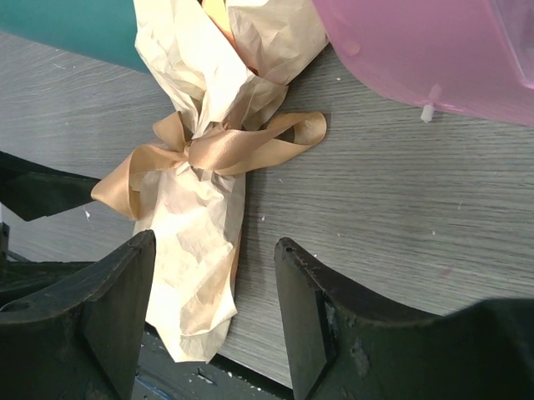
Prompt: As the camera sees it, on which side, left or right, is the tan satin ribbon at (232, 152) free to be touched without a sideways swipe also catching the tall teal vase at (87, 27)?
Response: right

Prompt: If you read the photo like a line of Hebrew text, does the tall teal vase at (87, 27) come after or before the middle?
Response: after

